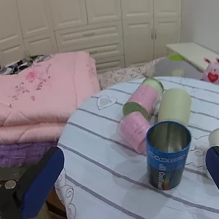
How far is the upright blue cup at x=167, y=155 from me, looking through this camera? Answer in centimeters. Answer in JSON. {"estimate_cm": 20.9}
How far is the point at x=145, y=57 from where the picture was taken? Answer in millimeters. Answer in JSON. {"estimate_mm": 2117}
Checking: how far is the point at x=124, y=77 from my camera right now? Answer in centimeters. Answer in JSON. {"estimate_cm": 156.7}
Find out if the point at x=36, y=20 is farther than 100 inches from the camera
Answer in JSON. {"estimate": false}
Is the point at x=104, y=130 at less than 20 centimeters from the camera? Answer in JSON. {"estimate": false}
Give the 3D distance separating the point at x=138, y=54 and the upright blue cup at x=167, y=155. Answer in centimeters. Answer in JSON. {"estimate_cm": 204.1}
